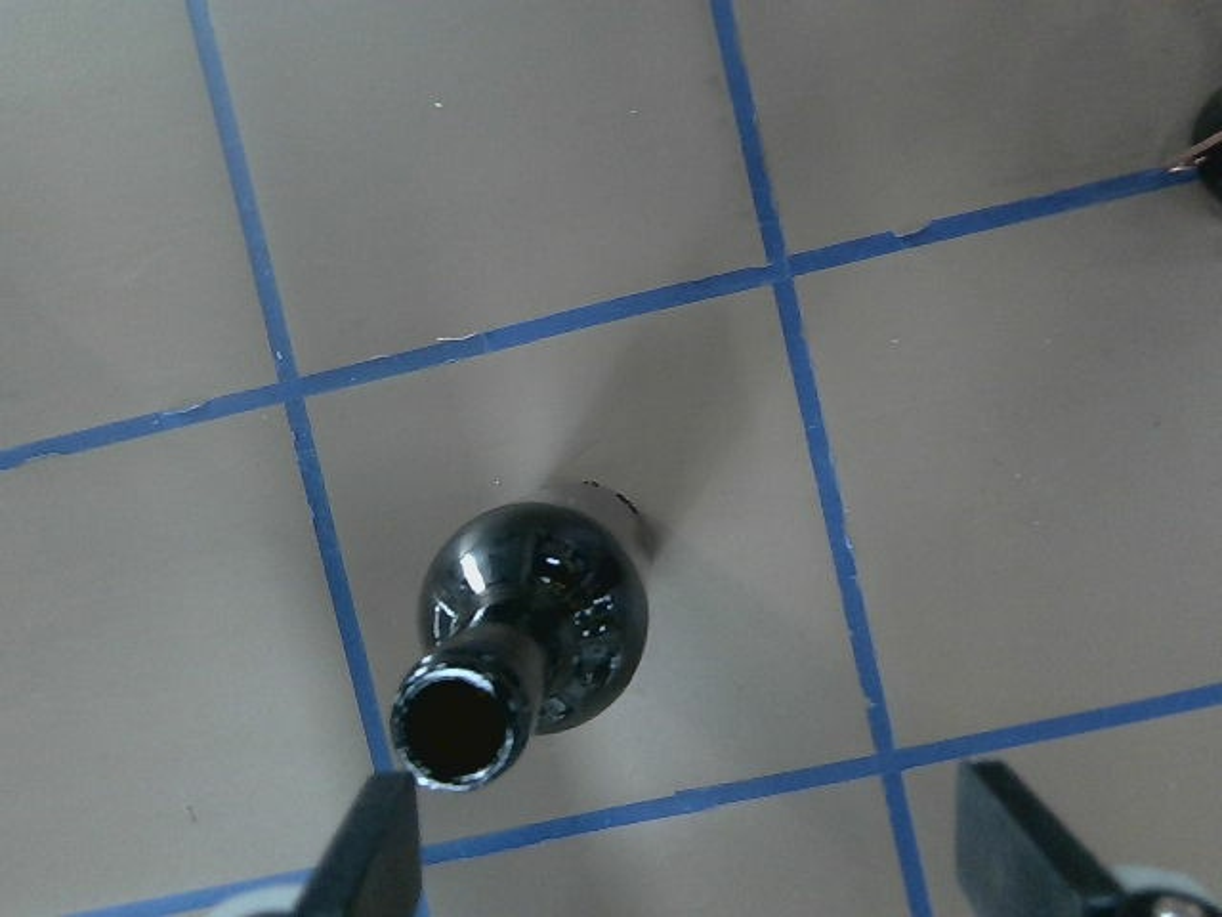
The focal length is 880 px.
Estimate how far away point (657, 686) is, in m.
0.43
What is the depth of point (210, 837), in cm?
44.6
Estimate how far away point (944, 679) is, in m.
0.42
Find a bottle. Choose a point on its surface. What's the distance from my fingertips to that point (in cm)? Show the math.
Where the fingertips would meet: pixel (681, 785), depth ≈ 16.0 cm
Bottle: pixel (531, 597), depth ≈ 25.0 cm
Forward = object depth − fingertip depth = 25.0 − 16.0 = 9.0 cm
Right of the fingertips ≈ -3.6 cm
Down from the fingertips ≈ -1.9 cm
Distance = √(forward² + right² + down²) = √(9.0² + (-3.6)² + (-1.9)²) = 9.9 cm
